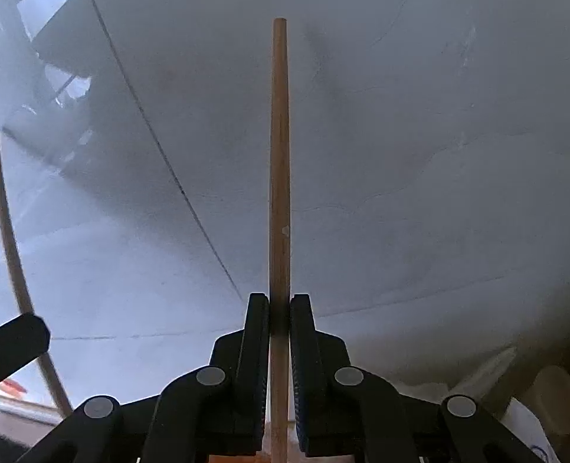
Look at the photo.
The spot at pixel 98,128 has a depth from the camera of 15.5cm.
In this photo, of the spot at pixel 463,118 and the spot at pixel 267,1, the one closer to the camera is the spot at pixel 267,1.
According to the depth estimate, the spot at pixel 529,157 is 15.0cm from the camera.
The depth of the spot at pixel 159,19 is 12.5cm.
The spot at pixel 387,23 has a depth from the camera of 12.3cm.
